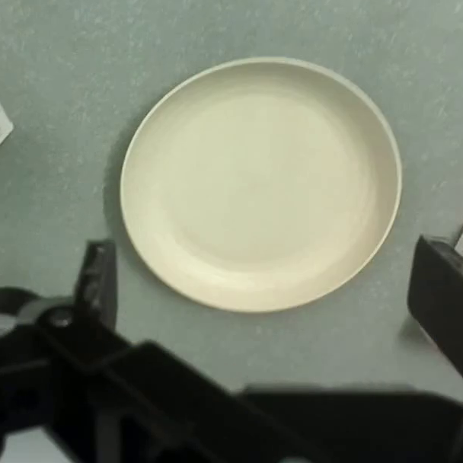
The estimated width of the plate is 0.258 m.
